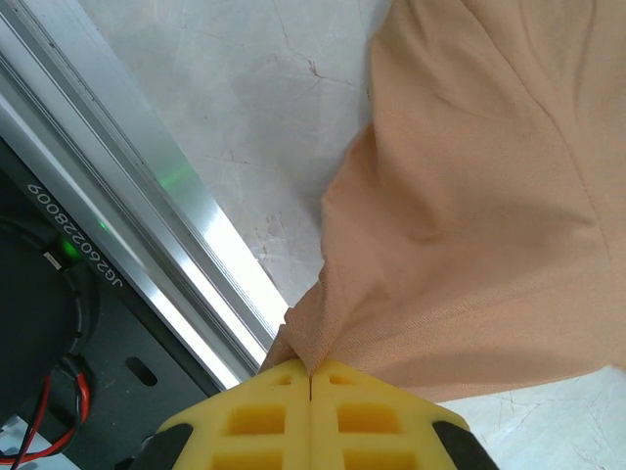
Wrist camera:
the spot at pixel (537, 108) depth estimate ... 135 millimeters
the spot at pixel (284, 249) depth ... 152 millimeters
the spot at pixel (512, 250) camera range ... 150 millimeters
